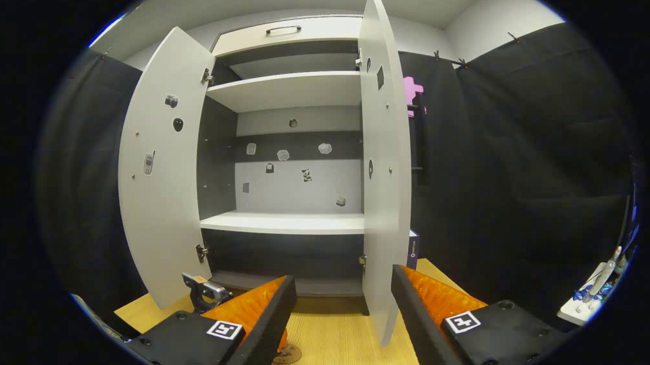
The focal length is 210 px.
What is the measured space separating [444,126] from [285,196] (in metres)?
0.89

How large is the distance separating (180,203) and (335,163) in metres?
0.59

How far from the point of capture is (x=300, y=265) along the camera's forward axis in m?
0.69

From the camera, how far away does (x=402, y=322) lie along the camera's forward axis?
0.46 metres

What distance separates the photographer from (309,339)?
16.15 inches

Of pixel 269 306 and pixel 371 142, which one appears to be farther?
pixel 371 142

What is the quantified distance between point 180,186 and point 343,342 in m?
0.65

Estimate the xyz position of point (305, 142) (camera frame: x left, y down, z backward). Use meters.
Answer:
(0.079, -0.183, -0.825)

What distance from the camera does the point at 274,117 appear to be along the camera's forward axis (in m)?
0.82

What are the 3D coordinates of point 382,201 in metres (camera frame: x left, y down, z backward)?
(-0.096, 0.036, -0.336)

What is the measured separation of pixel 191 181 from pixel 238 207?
1.162 feet

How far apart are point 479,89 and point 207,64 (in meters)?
1.32

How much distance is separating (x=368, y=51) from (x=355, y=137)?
0.46m

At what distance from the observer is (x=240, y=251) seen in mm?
787

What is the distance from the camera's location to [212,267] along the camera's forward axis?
0.57m

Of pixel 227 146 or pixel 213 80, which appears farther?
pixel 227 146

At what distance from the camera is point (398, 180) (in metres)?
0.24

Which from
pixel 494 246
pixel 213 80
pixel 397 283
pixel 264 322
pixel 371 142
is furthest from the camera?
pixel 494 246

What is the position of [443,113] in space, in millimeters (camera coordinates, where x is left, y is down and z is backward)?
(-632, -428, -920)

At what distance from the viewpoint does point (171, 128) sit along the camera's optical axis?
0.41 m

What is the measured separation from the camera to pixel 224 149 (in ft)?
2.39

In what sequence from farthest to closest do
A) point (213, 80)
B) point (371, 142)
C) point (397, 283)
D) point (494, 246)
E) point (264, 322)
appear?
point (494, 246), point (213, 80), point (371, 142), point (397, 283), point (264, 322)

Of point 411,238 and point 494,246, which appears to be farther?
point 494,246
